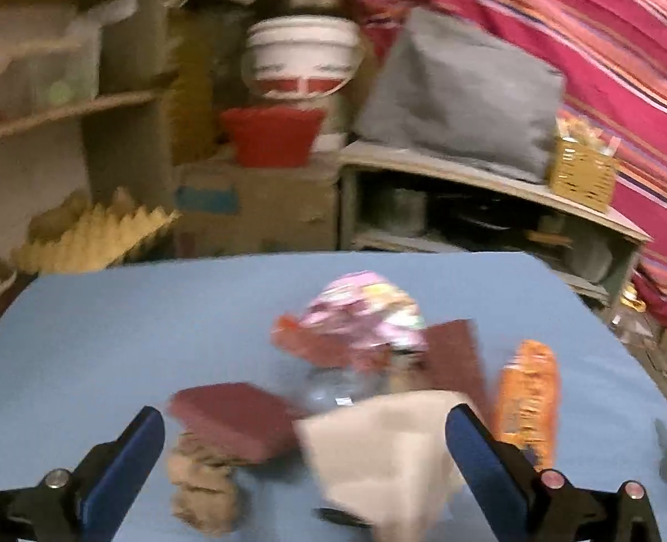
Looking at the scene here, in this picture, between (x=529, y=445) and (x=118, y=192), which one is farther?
(x=118, y=192)

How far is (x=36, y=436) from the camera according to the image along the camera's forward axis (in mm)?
159

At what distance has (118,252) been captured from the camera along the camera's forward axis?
1.701ft

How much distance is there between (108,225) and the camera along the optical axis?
60.3 cm

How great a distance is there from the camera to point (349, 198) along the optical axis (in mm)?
744

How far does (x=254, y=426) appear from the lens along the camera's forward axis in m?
0.147

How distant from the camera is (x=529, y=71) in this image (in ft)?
1.939

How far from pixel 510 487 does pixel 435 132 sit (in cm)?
82.7

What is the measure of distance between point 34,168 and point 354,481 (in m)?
0.826

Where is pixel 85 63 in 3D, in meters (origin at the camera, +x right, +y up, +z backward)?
(-0.417, 0.385, -0.404)

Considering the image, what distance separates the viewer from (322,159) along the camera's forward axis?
790mm

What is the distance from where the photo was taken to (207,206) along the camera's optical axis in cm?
67.9

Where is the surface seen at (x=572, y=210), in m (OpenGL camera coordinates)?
(0.514, 0.142, -0.602)

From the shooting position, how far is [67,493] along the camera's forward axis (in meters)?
0.047

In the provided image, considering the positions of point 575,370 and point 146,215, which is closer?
point 575,370

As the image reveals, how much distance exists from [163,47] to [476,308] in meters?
0.704

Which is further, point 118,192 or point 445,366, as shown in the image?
point 118,192

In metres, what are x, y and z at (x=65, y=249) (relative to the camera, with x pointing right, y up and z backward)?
(-0.505, 0.056, -0.508)

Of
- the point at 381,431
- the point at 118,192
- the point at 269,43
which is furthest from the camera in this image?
the point at 269,43

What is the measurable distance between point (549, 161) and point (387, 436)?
79.0 cm

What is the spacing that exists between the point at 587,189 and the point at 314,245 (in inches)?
24.93

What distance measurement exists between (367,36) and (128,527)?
1.210 m

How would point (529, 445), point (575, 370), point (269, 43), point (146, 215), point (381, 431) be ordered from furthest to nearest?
point (269, 43)
point (146, 215)
point (575, 370)
point (529, 445)
point (381, 431)
